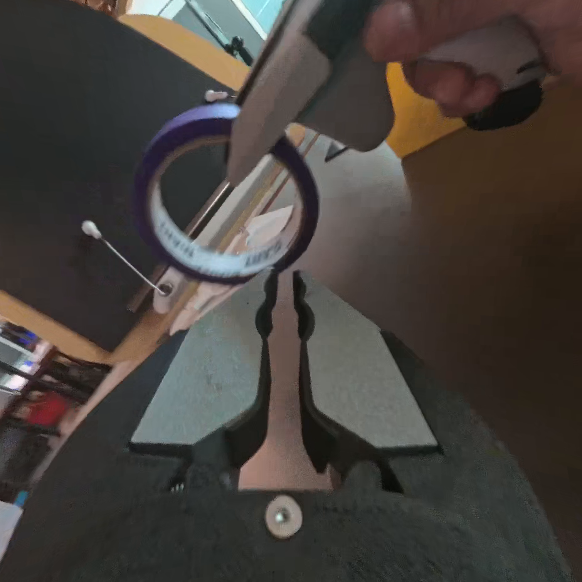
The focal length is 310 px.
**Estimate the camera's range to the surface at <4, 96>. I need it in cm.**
29.2 centimeters

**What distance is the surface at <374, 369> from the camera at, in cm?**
8.2 centimeters

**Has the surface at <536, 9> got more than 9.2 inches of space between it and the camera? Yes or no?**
No

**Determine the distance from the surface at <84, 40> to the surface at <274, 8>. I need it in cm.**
638.3 centimeters

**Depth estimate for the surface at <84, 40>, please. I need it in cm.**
32.5 centimeters

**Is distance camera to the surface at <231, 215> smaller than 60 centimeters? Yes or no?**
Yes

